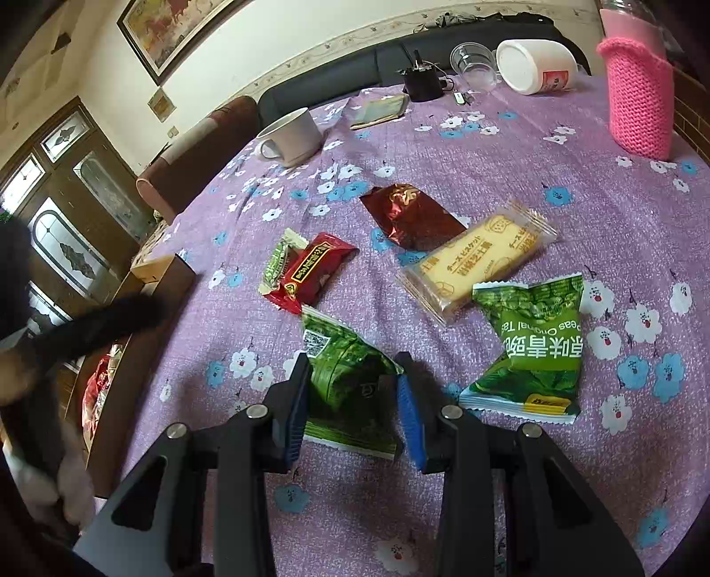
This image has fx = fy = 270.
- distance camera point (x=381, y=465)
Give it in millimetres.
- 100 millimetres
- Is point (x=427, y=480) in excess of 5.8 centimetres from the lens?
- yes
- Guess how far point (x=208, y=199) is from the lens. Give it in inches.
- 17.4 inches
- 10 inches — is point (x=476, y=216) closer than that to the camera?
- yes
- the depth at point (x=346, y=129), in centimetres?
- 34.6 centimetres
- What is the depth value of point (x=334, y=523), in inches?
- 3.5 inches
